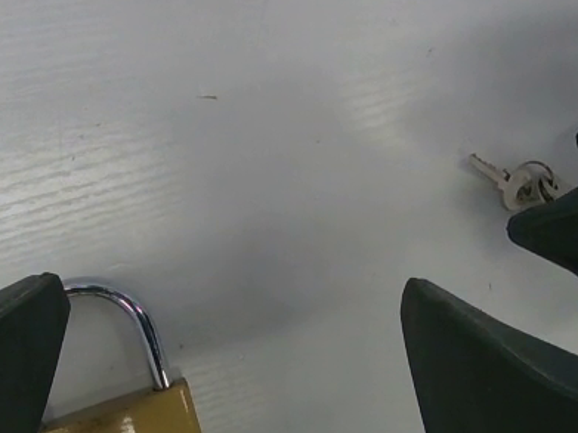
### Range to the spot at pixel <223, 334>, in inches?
around 9.3 inches

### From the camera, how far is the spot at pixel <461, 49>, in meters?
around 0.281 meters

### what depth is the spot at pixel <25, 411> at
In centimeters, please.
around 12.2 centimeters

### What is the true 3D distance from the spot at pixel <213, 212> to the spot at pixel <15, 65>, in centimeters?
around 9.6 centimeters

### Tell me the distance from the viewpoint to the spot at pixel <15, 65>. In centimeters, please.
around 21.5 centimeters

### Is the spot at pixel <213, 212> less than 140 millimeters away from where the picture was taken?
no

